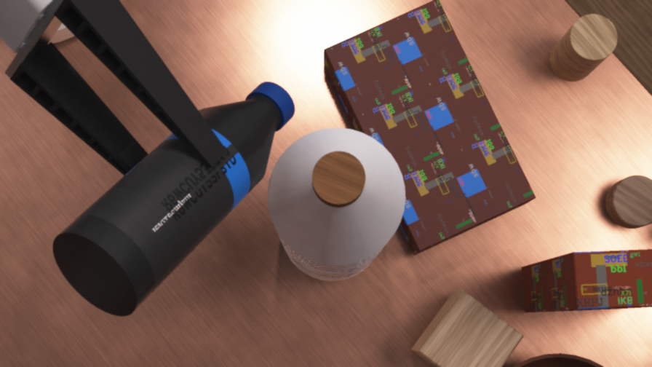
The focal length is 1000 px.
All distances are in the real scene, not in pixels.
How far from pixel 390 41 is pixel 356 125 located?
76 millimetres

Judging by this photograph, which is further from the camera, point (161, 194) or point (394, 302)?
point (394, 302)

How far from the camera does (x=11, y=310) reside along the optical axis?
0.85 metres

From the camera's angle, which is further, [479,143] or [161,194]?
[479,143]

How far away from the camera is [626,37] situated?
5.082ft

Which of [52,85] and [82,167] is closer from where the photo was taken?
[52,85]

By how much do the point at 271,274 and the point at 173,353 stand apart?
106 millimetres

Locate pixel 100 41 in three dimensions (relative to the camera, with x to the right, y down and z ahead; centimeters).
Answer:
(-12.4, -7.8, 55.0)

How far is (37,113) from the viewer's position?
2.883 feet

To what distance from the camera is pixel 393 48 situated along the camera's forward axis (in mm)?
840

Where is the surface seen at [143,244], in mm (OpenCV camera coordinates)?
(-95, 32, 524)

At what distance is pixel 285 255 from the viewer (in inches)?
33.96

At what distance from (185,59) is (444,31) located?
0.23 m

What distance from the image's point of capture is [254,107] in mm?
612

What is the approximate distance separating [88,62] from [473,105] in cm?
34.0

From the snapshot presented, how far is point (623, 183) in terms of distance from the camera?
0.85 meters

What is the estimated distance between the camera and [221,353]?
851mm
